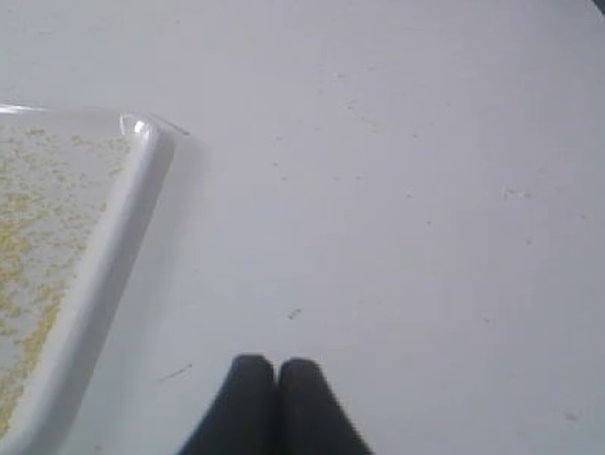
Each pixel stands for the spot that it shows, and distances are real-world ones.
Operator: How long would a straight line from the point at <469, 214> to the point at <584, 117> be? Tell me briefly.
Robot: 15 cm or so.
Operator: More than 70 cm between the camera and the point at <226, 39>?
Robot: no
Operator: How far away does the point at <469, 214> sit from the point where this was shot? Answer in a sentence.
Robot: The camera is 42 cm from the point at <469, 214>.
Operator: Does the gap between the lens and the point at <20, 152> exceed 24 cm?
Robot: yes
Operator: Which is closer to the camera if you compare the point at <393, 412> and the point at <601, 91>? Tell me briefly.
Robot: The point at <393, 412>.
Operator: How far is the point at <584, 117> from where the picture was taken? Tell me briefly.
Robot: 52 cm or so.
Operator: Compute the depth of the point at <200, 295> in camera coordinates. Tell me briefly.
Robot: 36 cm, roughly.
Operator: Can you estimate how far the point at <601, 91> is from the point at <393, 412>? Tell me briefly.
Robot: Close to 34 cm.
